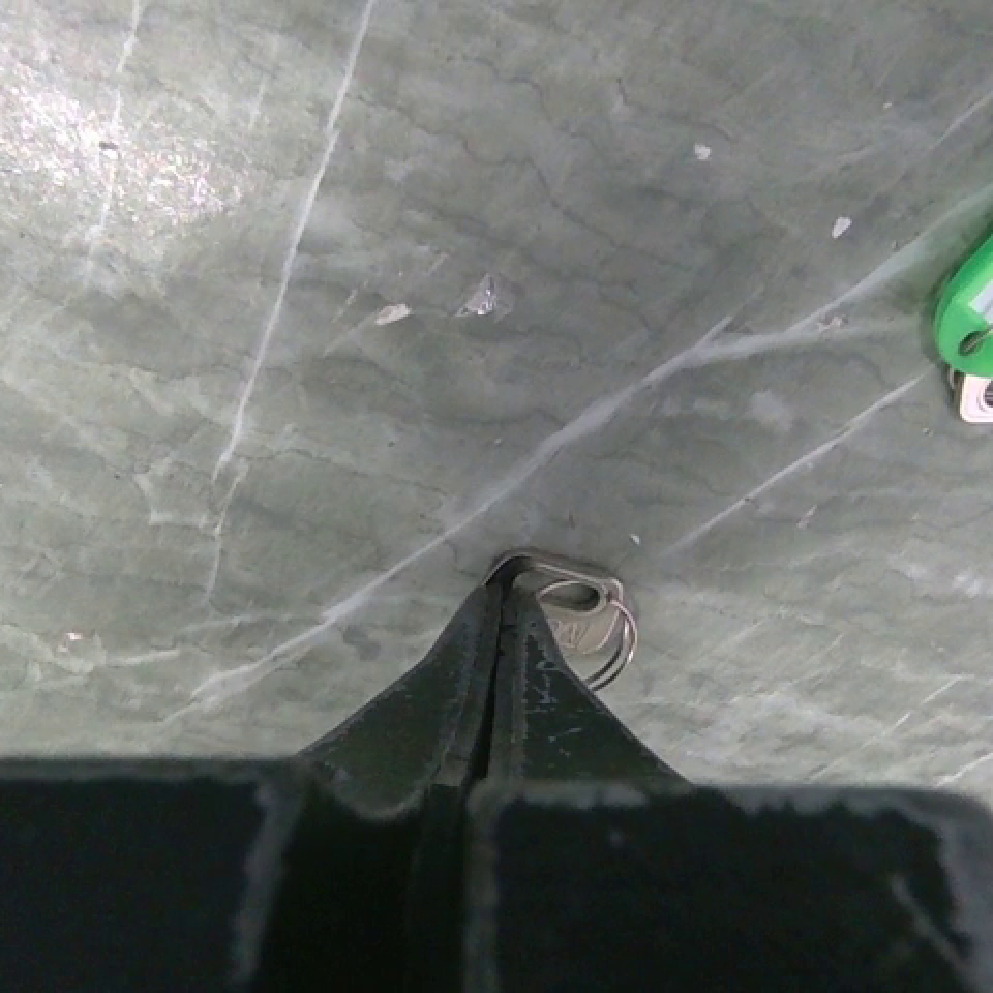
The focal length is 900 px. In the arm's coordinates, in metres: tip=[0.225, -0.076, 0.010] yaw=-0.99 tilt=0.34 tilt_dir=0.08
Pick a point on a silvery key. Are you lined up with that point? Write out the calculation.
Silvery key: pixel (592, 625)
Spot straight below the gripper: (504, 590)
Error right in the image ≈ 0.015 m
Error up in the image ≈ -0.008 m
Image right, in the arm's axes = (cos(yaw), sin(yaw)) = (cos(-0.99), sin(-0.99)) = (0.549, -0.836)
Image up, in the arm's axes = (-sin(yaw), cos(yaw)) = (0.836, 0.549)
Move = error right · image right + error up · image up = 0.015 · (0.549, -0.836) + (-0.008) · (0.836, 0.549) = (0.002, -0.017) m
Target = tip + move = (0.225, -0.076) + (0.002, -0.017) = (0.227, -0.093) m
Length of the move = √(0.002² + (-0.017)²) = 0.017 m
Lined up (within 0.02 m)? 0.017 < 0.02, so yes
